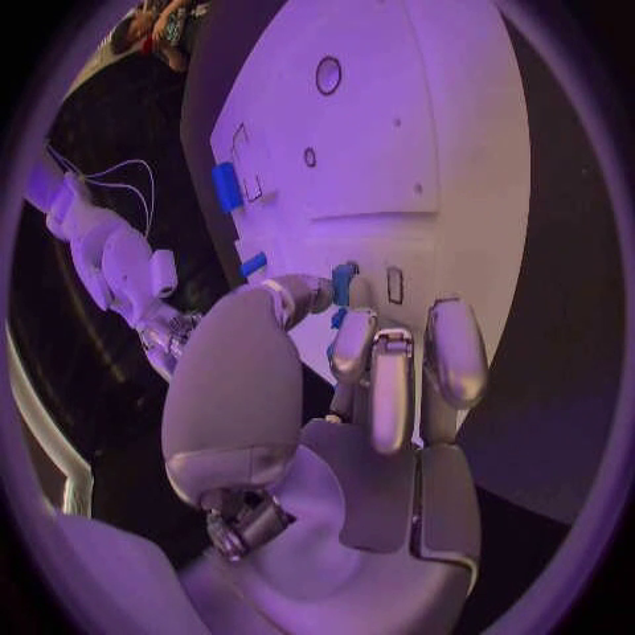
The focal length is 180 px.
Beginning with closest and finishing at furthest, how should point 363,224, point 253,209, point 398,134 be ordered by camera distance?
point 398,134
point 363,224
point 253,209

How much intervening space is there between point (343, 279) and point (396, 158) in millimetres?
75

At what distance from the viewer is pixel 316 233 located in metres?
0.16

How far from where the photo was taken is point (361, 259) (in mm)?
132

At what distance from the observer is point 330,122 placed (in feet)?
0.30

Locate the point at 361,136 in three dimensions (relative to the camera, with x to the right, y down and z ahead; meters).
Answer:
(0.026, -0.087, 0.085)

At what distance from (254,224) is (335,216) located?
6.07 inches

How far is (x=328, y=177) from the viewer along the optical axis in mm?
116

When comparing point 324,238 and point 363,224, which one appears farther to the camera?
point 324,238

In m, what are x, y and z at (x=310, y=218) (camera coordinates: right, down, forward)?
(-0.008, -0.071, 0.149)

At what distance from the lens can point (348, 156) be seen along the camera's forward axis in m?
0.10

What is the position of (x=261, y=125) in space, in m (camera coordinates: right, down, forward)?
(-0.058, -0.155, 0.134)

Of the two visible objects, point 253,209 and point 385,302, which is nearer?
point 385,302

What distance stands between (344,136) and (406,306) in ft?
0.34

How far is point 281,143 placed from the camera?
131 millimetres

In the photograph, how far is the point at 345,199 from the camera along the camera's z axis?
0.12m

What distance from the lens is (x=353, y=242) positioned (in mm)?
131

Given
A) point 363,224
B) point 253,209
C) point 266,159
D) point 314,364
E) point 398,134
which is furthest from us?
point 314,364

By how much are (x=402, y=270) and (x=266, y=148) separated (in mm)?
160

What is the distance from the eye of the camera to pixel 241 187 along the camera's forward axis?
0.22 m

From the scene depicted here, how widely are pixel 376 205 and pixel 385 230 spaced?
1.5cm

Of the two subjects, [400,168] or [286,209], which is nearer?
[400,168]

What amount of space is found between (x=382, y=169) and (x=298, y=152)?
76 mm
